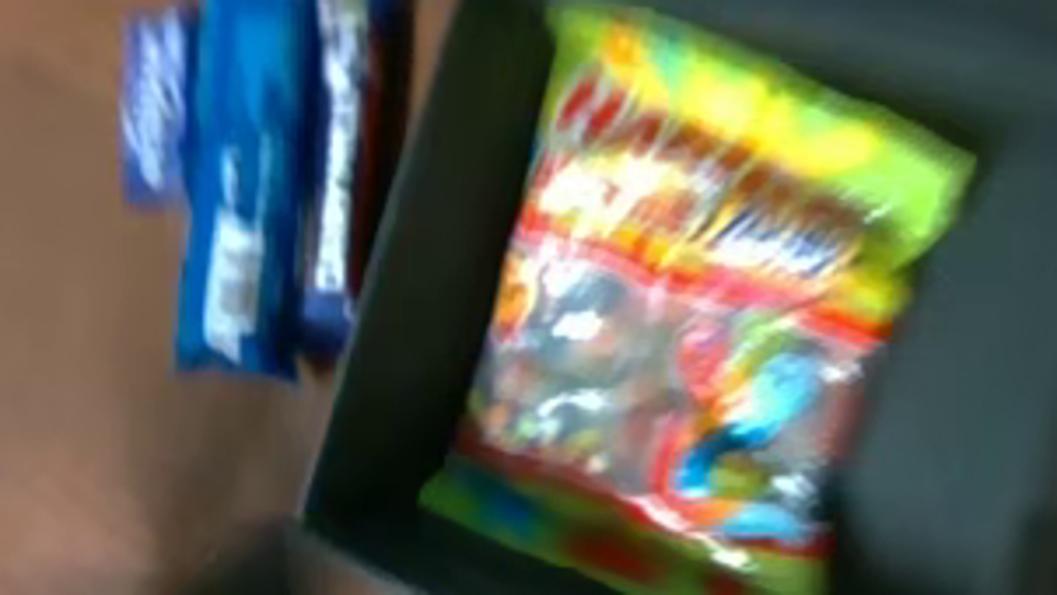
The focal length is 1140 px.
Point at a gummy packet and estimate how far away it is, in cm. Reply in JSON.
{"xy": [743, 201], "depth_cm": 34.6}
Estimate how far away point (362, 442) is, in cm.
35.8
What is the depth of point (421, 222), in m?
0.35
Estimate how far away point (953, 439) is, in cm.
33.7
